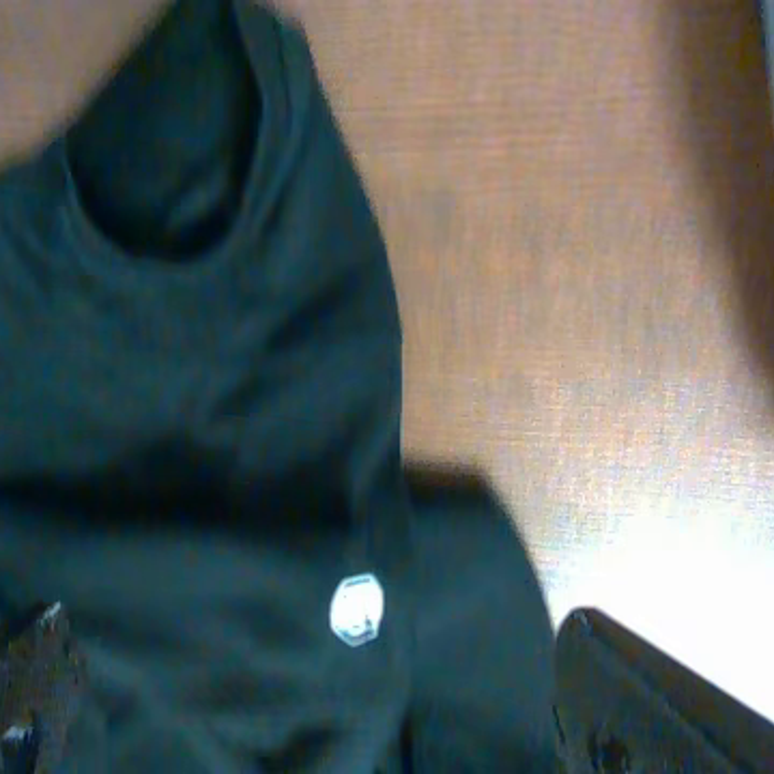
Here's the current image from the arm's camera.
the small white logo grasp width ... 2.2 centimeters.
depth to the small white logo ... 28.5 centimeters.
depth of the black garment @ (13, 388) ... 31.6 centimeters.
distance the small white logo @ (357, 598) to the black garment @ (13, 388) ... 17.9 centimeters.
